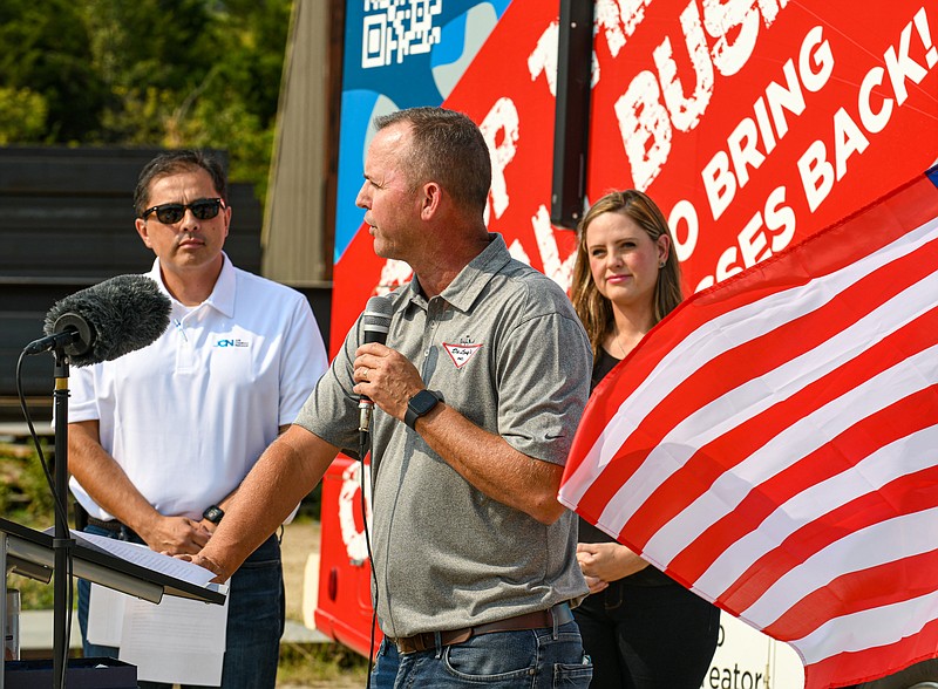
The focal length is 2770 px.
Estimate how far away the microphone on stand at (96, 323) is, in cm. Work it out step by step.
Edges: (28, 351), (168, 296)
Real span ≈ 31.0 cm
Span in pixels = √((168 - 28)² + (351 - 296)²) = 150 px
Depth = focal length × real span / span in pixels = 2770 × 31.0 / 150 = 572.5 cm
